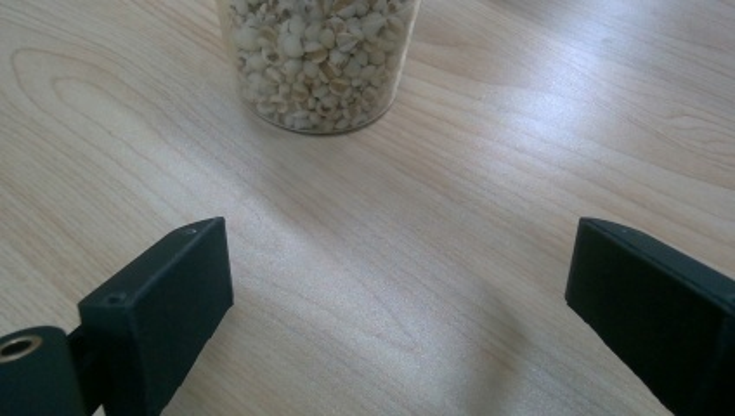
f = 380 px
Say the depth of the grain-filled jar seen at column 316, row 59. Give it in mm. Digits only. 113
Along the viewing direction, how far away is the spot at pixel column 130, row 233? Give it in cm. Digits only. 11.2
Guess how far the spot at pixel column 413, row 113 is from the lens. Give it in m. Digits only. 0.153
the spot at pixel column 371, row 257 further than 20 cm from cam No.
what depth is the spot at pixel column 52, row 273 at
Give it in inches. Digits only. 4.1
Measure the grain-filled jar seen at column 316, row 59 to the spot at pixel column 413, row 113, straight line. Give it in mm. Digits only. 53
